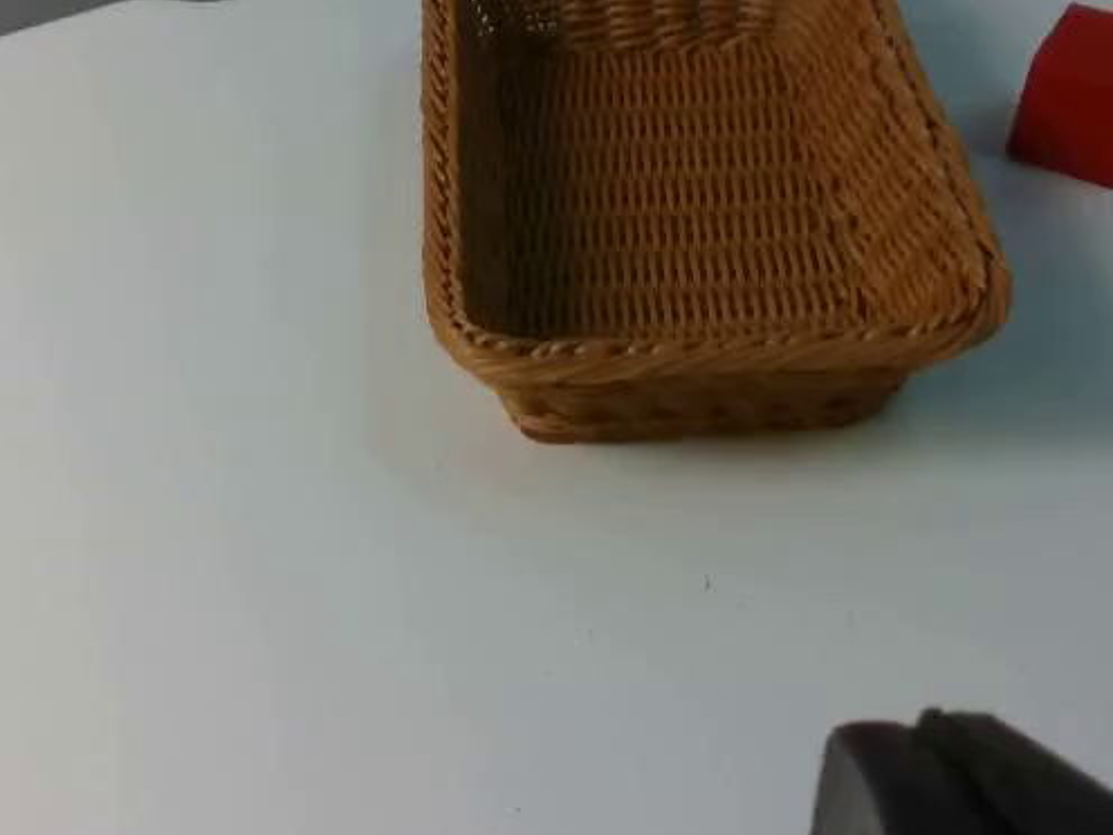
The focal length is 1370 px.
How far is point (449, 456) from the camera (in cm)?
52.4
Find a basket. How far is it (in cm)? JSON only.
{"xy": [698, 169], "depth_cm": 60.9}
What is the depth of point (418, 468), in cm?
52.2
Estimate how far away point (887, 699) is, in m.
0.440
